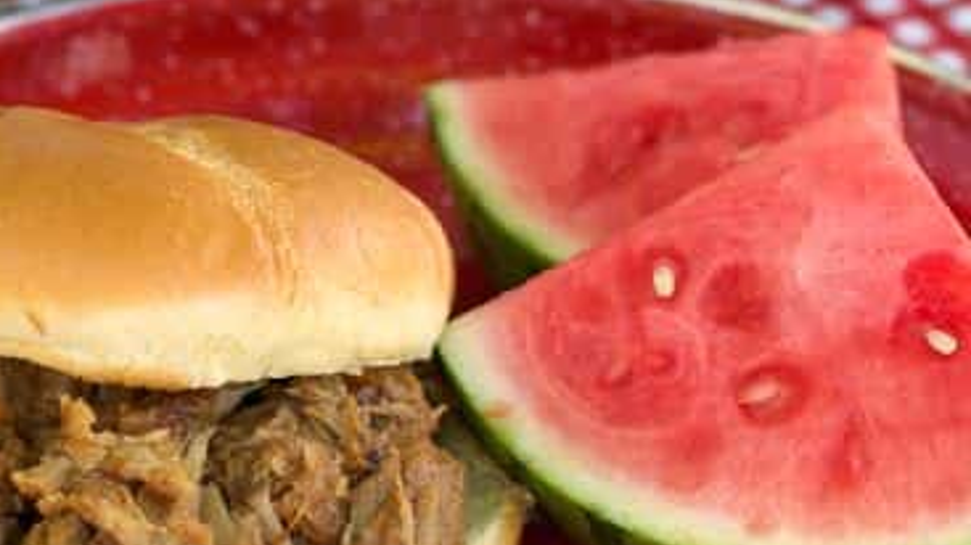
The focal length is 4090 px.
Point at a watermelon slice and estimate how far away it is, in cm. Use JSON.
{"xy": [633, 136], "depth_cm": 68.6}
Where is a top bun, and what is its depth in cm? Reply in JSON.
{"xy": [96, 247], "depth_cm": 58.9}
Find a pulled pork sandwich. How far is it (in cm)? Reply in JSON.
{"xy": [93, 456], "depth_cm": 57.9}
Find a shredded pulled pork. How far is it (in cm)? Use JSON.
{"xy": [64, 543], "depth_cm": 57.4}
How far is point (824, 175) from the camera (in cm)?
63.5
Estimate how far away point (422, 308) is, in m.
0.611
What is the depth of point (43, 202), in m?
0.596
